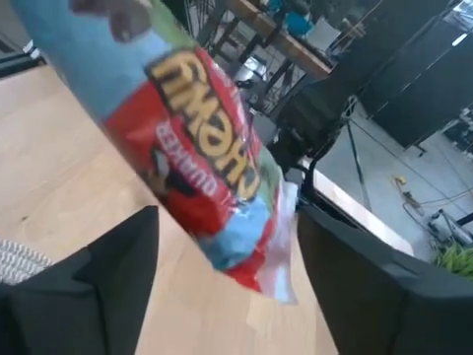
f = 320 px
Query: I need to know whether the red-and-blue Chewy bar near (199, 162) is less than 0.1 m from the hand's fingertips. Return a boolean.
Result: True
